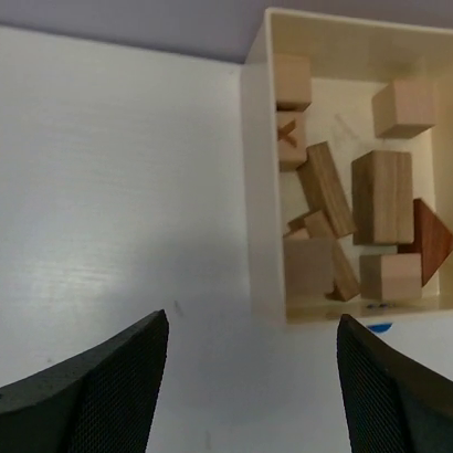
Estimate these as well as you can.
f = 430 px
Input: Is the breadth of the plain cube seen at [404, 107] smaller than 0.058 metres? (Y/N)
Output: Y.
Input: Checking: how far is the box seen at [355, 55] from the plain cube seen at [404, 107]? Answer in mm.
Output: 47 millimetres.
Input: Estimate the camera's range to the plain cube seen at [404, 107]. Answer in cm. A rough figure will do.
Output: 28 centimetres.
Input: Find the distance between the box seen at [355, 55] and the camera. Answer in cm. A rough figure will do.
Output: 27 centimetres.
